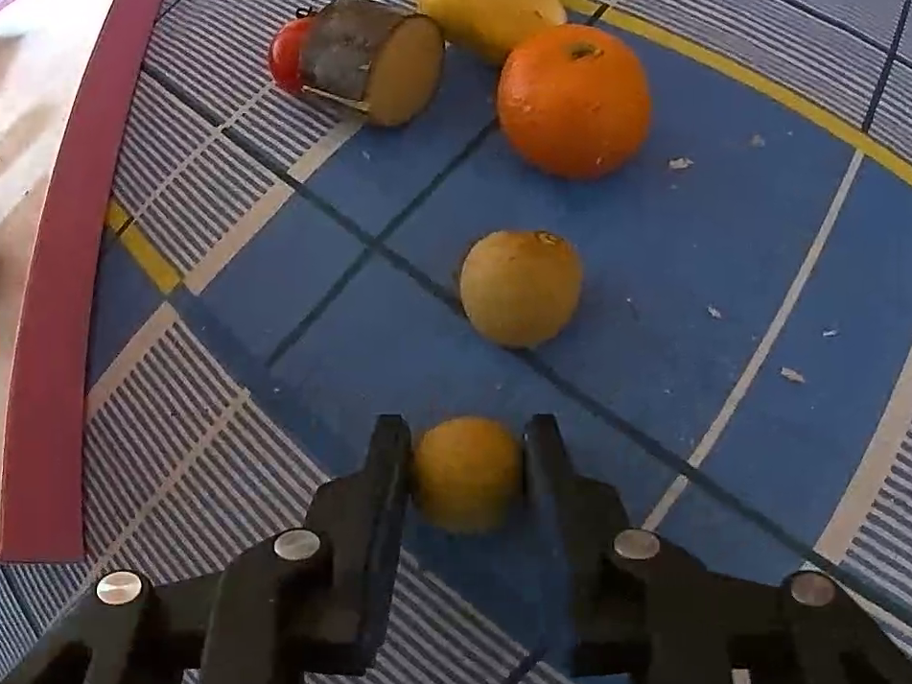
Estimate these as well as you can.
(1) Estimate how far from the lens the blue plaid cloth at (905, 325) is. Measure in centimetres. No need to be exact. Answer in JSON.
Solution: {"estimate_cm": 12}
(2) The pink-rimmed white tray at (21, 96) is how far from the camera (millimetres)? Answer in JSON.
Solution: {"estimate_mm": 227}
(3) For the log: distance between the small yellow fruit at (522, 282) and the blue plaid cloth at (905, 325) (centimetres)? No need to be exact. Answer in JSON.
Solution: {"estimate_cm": 10}
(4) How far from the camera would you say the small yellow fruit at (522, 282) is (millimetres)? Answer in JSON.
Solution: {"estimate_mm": 121}
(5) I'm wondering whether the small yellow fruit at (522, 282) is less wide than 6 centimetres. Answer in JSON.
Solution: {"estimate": true}
